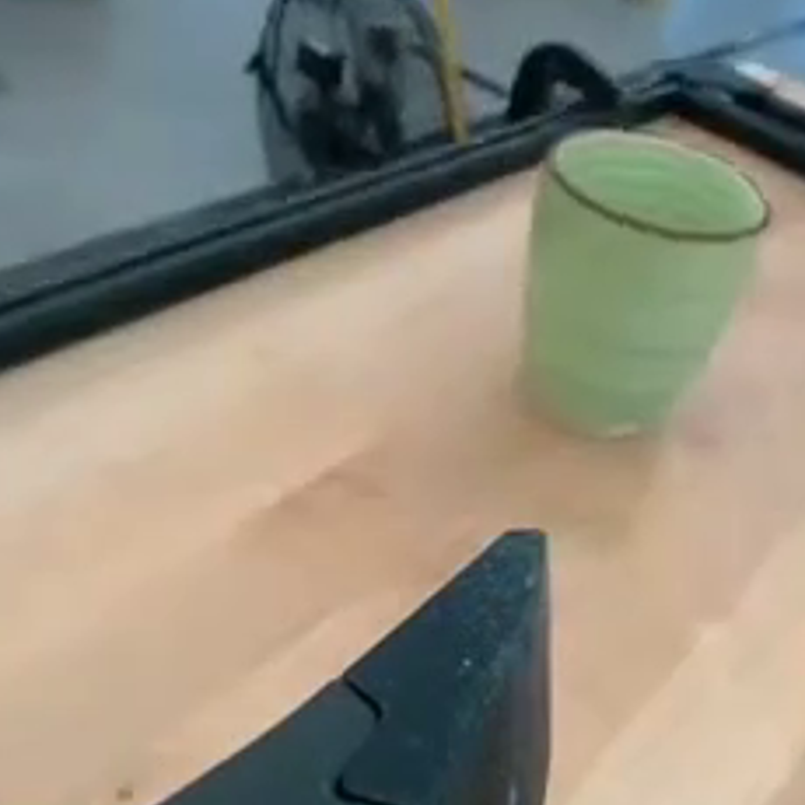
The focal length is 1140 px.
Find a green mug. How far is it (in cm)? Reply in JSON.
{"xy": [642, 295], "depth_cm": 41.3}
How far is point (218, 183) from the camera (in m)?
2.33
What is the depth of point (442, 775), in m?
0.06
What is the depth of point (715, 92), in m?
0.80
